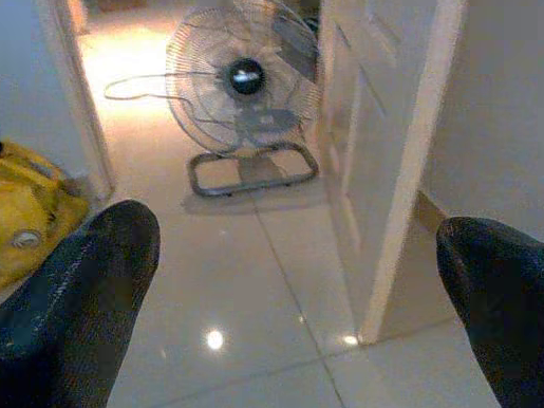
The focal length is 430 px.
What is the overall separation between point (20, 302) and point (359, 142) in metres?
0.836

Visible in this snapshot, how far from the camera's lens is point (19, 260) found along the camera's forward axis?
3.266 feet

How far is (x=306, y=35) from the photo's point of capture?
3.758 feet

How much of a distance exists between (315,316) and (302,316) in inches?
1.09

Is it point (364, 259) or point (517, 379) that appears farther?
point (364, 259)

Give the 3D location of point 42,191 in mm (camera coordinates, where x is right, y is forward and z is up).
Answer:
(-543, 1010, 29)

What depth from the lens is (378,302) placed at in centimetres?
82.9

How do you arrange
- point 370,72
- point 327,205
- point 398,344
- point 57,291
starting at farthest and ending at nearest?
point 327,205 → point 398,344 → point 370,72 → point 57,291

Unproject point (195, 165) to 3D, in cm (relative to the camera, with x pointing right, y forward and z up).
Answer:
(-24.7, 138.9, 12.5)

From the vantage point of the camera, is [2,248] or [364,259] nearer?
[364,259]

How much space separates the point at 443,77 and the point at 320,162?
84.4 centimetres

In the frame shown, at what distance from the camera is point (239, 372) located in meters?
0.870

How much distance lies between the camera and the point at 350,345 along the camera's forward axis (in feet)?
2.971

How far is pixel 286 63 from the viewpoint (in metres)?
1.172

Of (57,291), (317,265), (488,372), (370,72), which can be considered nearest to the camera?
(57,291)

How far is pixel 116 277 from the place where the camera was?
0.077 metres

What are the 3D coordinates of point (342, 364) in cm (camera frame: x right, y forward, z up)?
(14.1, 87.6, -32.0)

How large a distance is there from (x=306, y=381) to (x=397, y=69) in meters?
0.601

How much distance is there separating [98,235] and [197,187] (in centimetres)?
123.5

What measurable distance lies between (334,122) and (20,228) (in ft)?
2.609

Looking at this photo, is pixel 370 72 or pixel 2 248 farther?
pixel 2 248

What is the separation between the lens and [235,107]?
121.0 centimetres

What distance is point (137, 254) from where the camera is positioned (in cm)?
8.8
